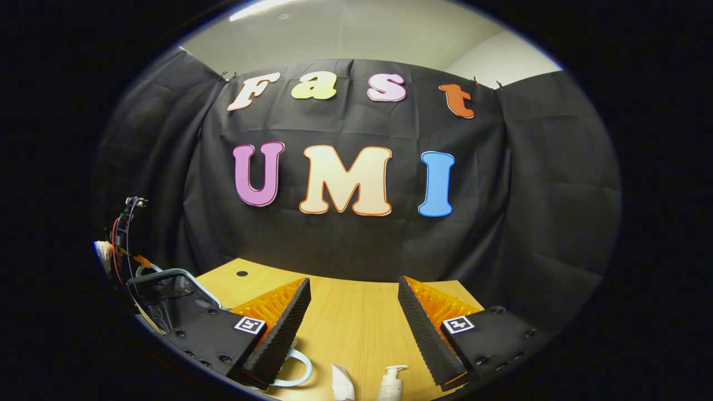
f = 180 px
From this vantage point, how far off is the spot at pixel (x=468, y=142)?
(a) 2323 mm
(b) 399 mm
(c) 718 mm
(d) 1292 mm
(c)
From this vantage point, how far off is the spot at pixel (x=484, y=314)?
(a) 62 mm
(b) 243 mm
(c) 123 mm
(a)
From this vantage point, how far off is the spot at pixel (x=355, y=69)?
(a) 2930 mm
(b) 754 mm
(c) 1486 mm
(b)
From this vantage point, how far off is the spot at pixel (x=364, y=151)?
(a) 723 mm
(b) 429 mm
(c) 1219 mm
(a)
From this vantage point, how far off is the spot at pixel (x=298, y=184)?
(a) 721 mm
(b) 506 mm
(a)
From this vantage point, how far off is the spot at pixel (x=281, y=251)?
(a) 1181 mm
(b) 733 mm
(b)
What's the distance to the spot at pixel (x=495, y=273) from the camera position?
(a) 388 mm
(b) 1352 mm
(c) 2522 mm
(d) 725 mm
(d)
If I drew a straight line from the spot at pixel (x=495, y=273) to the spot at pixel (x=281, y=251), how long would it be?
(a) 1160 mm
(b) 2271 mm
(a)
